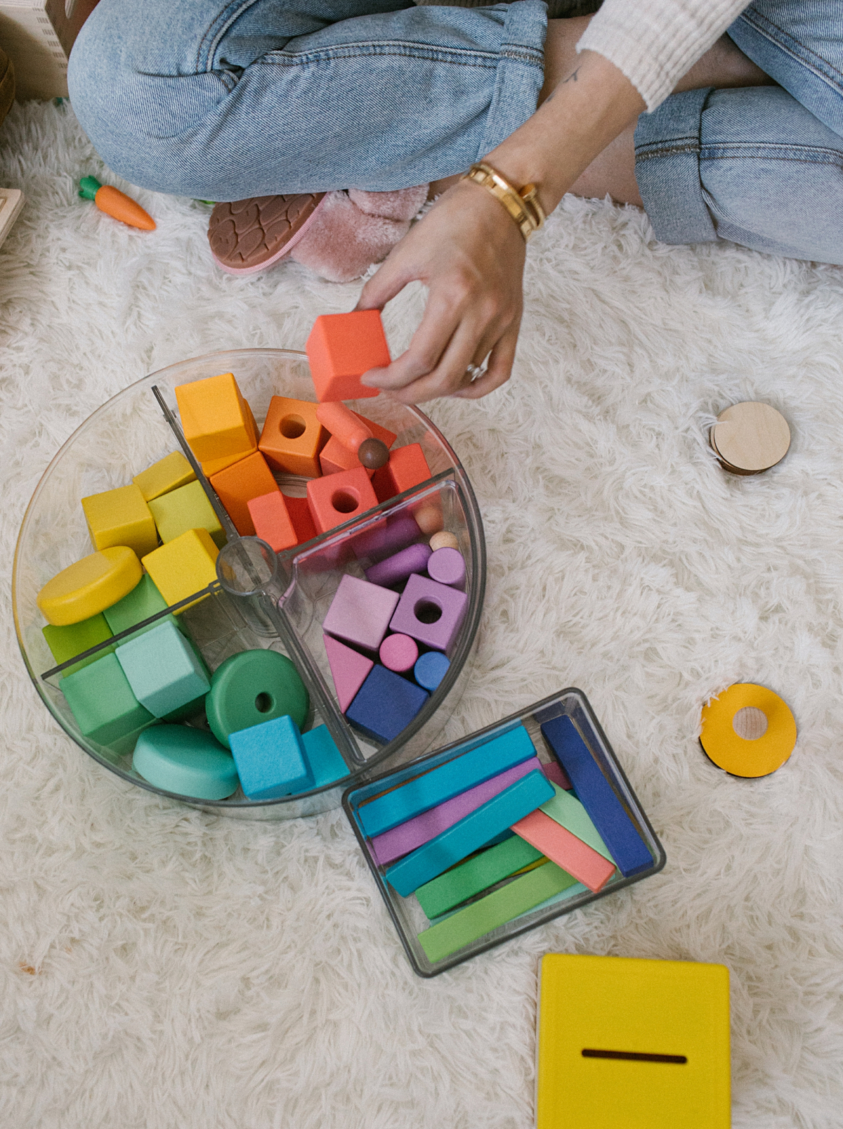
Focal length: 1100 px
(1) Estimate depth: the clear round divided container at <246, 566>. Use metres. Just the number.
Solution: 0.647
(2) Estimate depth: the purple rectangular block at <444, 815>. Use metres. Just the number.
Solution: 0.636
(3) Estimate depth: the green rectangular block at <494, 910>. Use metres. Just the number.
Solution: 0.625
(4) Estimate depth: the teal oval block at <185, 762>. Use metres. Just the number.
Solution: 0.608
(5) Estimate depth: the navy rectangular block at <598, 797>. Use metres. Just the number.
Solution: 0.637
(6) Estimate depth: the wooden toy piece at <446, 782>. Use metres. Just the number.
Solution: 0.637
